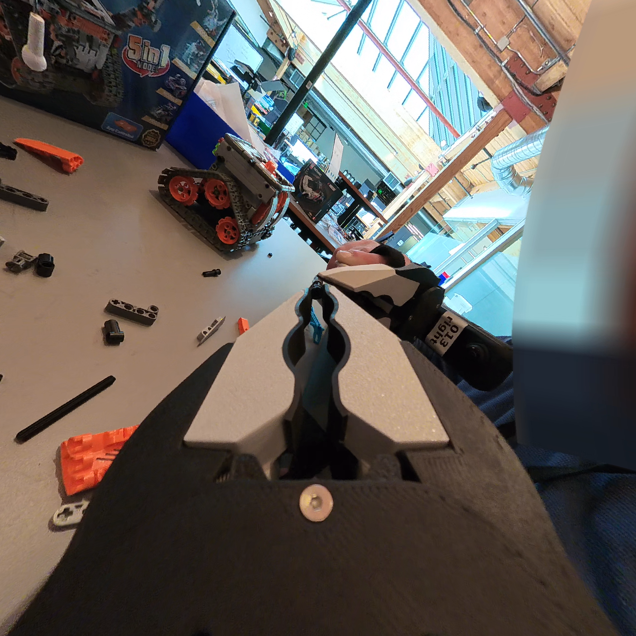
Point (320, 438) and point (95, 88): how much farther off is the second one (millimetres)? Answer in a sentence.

Seen from the camera, point (95, 88) lies further off than point (320, 438) by about 92 mm.

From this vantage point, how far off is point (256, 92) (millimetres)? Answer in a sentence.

Point (256, 92) appears at a camera distance of 2728 mm.

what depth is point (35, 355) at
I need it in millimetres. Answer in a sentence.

The z-distance from the camera to point (35, 355) is 144 mm.

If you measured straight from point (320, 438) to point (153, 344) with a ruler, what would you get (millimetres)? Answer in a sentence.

The real-world distance between point (320, 438) and point (153, 344) is approximately 149 mm.

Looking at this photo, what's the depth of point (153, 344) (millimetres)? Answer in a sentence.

Point (153, 344) has a depth from the camera of 199 mm.

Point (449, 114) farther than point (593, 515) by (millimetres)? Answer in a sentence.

Subtracting the depth of point (593, 515) from that of point (449, 114) gives 4686 mm.

